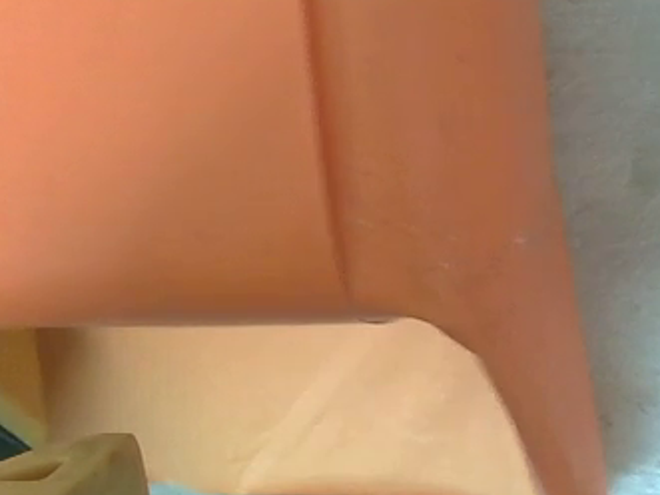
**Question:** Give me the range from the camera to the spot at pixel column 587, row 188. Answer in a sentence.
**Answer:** The z-distance from the camera to the spot at pixel column 587, row 188 is 13.9 cm.

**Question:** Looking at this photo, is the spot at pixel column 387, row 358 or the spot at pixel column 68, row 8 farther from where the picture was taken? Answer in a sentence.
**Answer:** Measured from the camera, the farther of the spot at pixel column 387, row 358 and the spot at pixel column 68, row 8 is the spot at pixel column 387, row 358.

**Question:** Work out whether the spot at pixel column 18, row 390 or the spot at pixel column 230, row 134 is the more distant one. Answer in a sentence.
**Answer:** Of the spot at pixel column 18, row 390 and the spot at pixel column 230, row 134, the one sitting further away is the spot at pixel column 18, row 390.

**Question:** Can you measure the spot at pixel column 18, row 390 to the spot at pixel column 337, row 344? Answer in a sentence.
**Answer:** From the spot at pixel column 18, row 390 to the spot at pixel column 337, row 344 it is 6.8 cm.

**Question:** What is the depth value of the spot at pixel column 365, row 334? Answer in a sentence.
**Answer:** Seen from the camera, the spot at pixel column 365, row 334 lies at a depth of 16.4 cm.

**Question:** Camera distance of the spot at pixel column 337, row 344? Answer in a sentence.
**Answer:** The spot at pixel column 337, row 344 is at a depth of 16.8 cm.

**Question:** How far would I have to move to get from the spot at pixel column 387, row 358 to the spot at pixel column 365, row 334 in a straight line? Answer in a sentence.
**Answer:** The actual distance between the spot at pixel column 387, row 358 and the spot at pixel column 365, row 334 is close to 0.7 cm.

